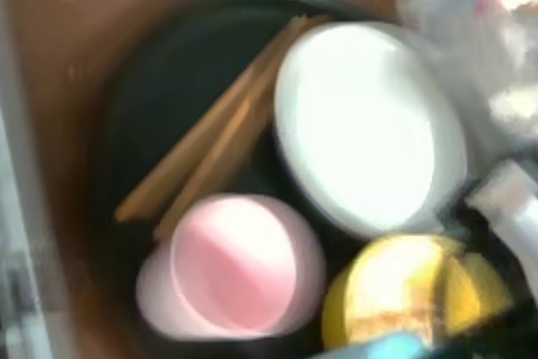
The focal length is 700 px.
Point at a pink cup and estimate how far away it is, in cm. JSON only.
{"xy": [232, 280], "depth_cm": 39.6}
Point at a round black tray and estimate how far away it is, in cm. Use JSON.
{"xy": [189, 61], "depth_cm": 52.5}
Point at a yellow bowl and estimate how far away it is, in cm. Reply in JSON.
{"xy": [413, 277], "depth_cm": 51.3}
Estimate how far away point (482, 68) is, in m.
0.600
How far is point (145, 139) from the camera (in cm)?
48.4
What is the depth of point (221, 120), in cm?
51.7
